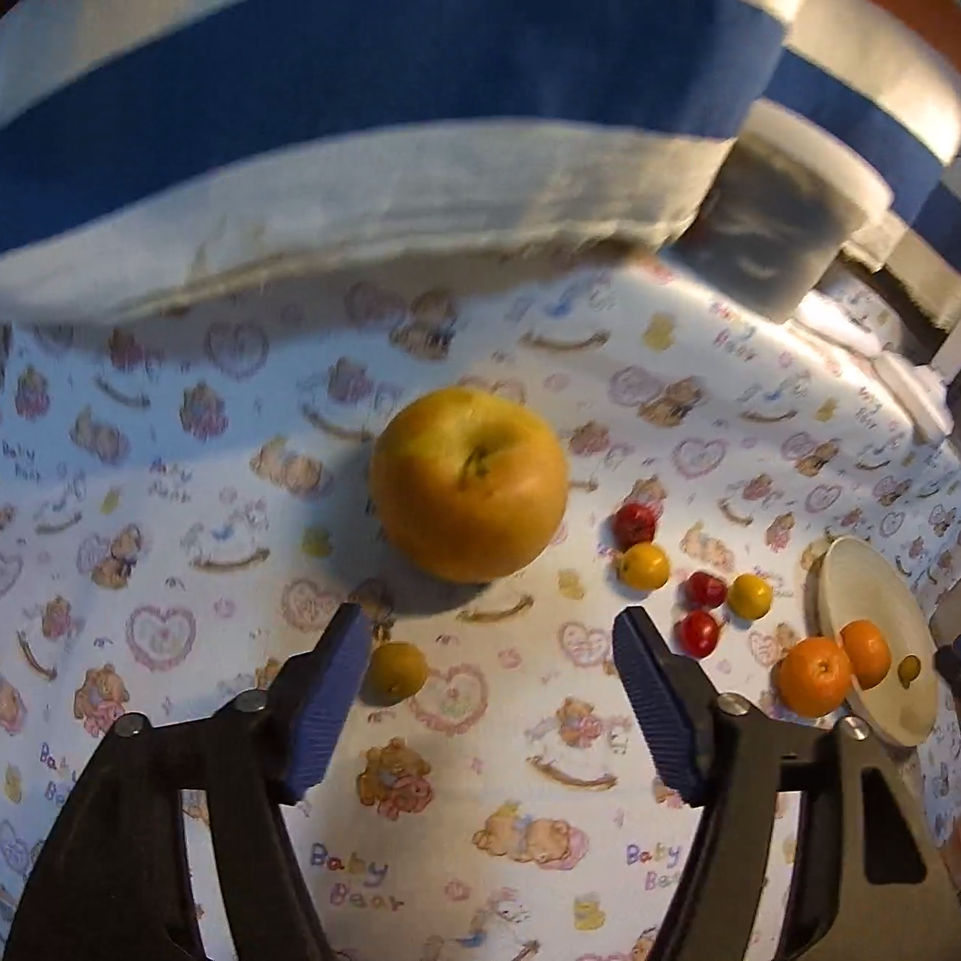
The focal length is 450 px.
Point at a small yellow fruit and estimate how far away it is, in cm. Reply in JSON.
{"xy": [395, 673], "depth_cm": 16.1}
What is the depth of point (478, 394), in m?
0.190
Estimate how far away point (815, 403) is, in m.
0.211
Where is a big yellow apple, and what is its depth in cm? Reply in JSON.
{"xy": [467, 486], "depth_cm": 16.2}
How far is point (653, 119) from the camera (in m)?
0.098
